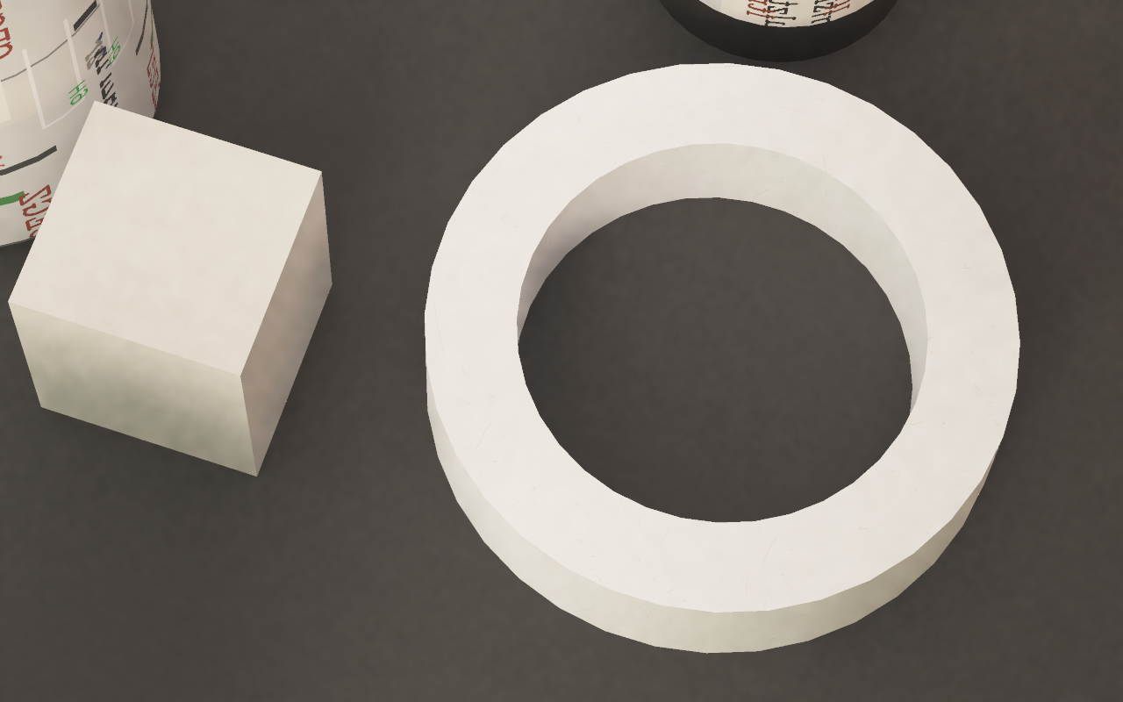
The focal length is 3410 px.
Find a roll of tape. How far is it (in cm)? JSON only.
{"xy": [795, 172], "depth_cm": 64.8}
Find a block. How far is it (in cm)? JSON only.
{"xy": [174, 287], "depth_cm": 60.0}
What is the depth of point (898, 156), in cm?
64.3
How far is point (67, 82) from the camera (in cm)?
61.0
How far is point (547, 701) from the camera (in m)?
0.625
